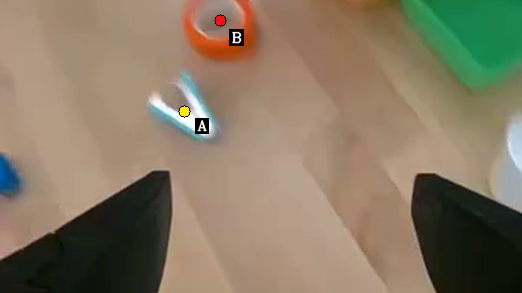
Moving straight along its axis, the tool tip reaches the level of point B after 34.8 centimetres.
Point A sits 31.8 centimetres from the gripper's fingertips.
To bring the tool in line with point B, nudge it left.
